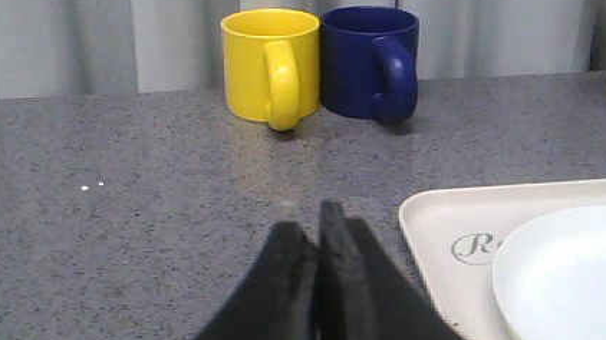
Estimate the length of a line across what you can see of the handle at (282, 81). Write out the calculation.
Actual span ≈ 7.5 cm
Edges: (282, 40), (282, 129)
Span in the image = 129 − 40 = 89 px
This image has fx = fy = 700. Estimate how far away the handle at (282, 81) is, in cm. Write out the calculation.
Distance = focal length × actual span / span in the image = 700 × 7.5 / 89 = 59.0 cm
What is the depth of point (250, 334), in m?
0.081
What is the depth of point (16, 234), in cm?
46.9
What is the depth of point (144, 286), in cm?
41.6
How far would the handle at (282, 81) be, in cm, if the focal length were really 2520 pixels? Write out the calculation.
Distance = focal length × actual span / span in the image = 2520 × 7.5 / 89 = 212.4 cm
